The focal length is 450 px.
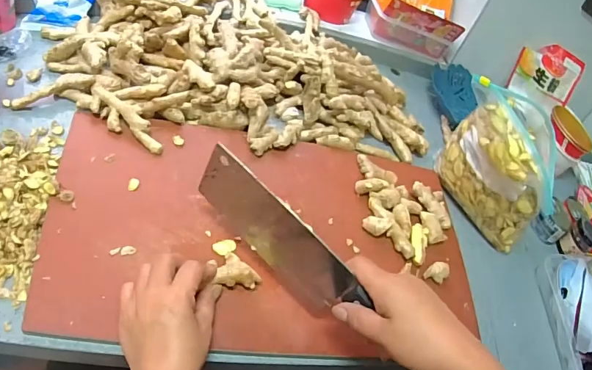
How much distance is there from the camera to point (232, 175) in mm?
414

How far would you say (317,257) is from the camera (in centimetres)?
40.2

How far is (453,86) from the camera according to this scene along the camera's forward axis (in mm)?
904

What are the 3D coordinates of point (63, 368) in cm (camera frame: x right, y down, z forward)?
(-41.7, 33.1, 69.1)

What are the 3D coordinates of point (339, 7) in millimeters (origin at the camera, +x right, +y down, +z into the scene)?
(95, -339, 813)

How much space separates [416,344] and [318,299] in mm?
127

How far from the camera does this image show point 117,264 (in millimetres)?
424

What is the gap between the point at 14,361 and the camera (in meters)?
0.645

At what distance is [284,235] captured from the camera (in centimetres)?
42.3

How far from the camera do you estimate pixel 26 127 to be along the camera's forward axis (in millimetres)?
505

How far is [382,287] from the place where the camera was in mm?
356

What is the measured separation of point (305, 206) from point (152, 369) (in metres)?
0.282

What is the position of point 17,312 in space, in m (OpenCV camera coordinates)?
(-0.269, 0.120, 0.363)

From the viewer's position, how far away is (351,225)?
1.836ft
